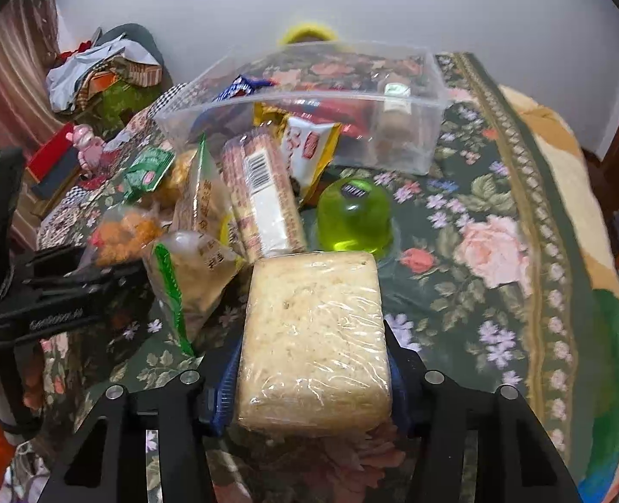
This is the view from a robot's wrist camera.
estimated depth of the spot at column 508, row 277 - 128 mm
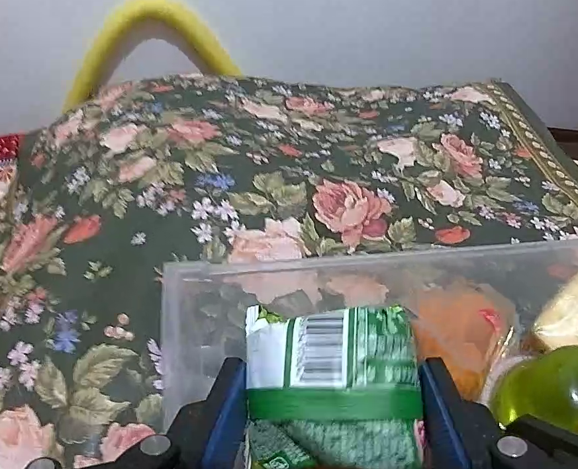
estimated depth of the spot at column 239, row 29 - 1090 mm
